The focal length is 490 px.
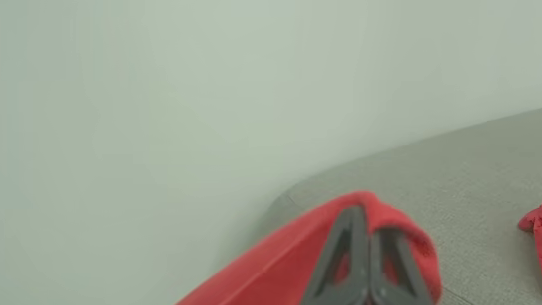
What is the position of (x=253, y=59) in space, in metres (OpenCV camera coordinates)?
(-0.020, -0.122, 0.677)

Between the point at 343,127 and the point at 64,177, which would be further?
the point at 343,127

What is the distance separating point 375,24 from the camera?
799mm

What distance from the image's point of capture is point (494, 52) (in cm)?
105.8

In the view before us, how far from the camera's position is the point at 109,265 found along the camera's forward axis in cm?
63.8

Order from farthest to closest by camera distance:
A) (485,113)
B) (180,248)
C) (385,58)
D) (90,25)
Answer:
1. (485,113)
2. (385,58)
3. (180,248)
4. (90,25)

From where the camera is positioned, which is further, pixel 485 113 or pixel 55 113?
pixel 485 113

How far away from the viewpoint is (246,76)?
2.229 feet

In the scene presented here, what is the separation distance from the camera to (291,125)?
2.471 ft

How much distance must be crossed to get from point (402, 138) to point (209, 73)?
0.45 metres

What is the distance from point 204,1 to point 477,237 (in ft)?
1.40

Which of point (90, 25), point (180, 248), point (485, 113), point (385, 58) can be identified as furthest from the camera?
point (485, 113)

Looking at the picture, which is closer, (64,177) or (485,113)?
(64,177)

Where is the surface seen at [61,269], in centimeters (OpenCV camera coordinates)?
(-24.1, 13.8, 60.1)

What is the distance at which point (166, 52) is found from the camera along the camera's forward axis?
0.60 metres

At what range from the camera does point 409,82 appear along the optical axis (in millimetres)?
899

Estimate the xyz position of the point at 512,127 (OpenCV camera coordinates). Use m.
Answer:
(0.518, -0.058, 0.986)

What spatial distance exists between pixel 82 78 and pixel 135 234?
204 millimetres

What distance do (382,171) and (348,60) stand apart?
0.19m

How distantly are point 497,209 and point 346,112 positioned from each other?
0.32 meters

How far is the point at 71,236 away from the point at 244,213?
241 mm

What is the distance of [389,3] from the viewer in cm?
79.9

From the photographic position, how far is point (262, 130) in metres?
0.72
